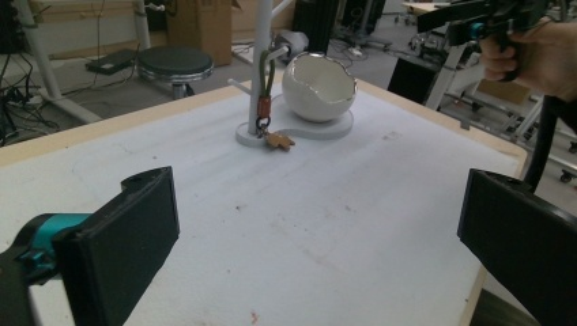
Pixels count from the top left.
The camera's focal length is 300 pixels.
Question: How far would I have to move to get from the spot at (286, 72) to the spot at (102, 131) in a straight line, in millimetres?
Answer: 313mm

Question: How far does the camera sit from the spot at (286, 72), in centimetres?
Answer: 51.5cm

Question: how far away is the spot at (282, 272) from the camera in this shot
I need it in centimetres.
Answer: 30.9cm

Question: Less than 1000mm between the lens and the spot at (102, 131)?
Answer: yes

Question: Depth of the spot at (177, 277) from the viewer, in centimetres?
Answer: 28.8cm

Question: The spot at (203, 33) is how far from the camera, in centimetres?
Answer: 218.0cm

